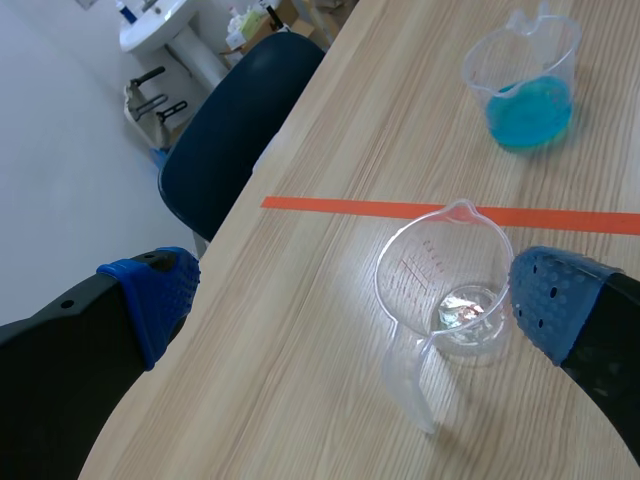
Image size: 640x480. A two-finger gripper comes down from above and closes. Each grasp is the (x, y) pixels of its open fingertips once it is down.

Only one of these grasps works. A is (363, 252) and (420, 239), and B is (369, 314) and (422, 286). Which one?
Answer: B

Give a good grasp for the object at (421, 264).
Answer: [[376, 320], [430, 314]]

